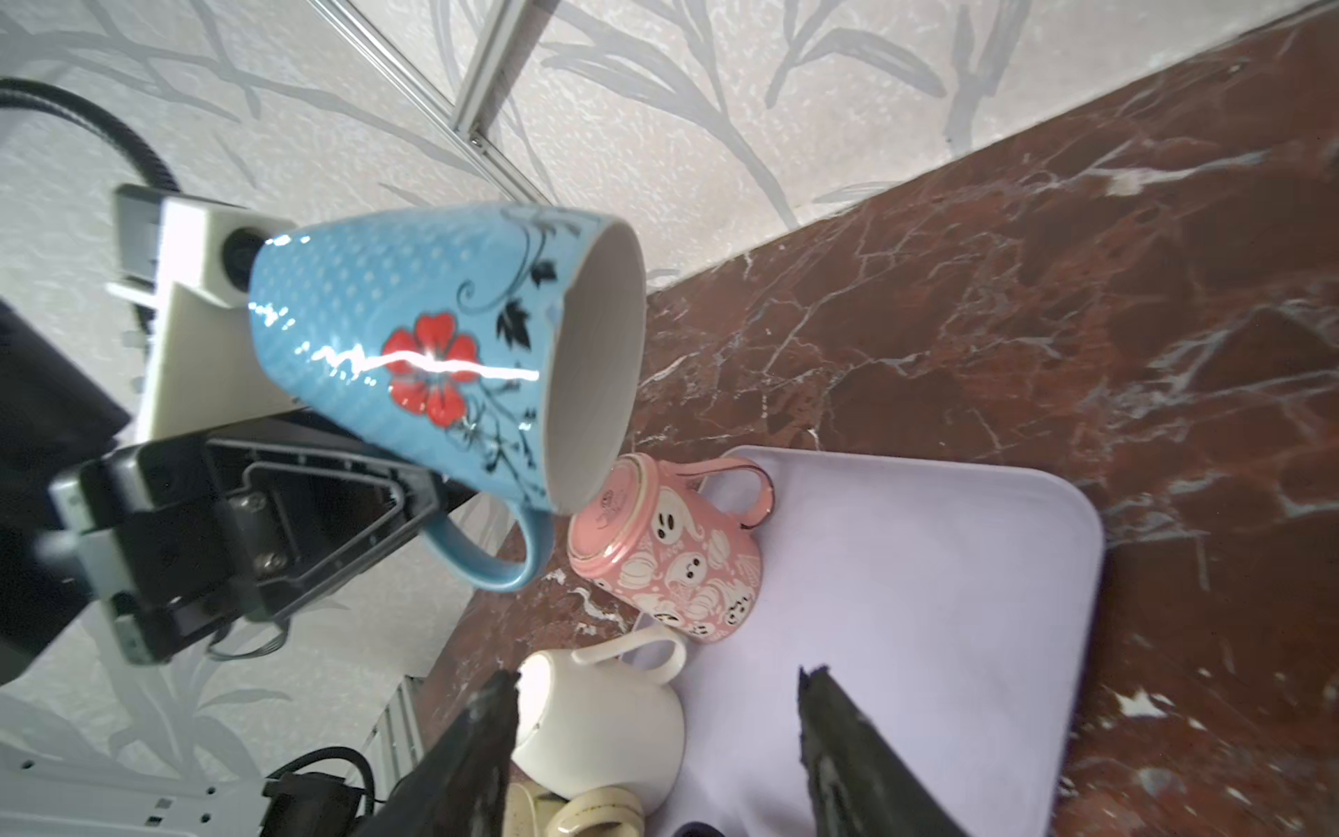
If the pink mug at 657,547 tows the blue mug at 453,329 behind it, which way is the pair heading in the image, right or left? Answer: Right.
If the picture stays fixed, which way must the frame move to put the blue mug at 453,329 in the centre, right or left? Answer: Left.
If the true camera distance of the white mug at 602,713 were mistakenly recorded as the distance of the blue mug at 453,329, would the recorded value for the blue mug at 453,329 be too low or too high? Answer: Too high.
If the lens is focused on the white mug at 602,713, should I tell the photographer to turn the focus nearer or farther to sharpen the blue mug at 453,329? Answer: Nearer.
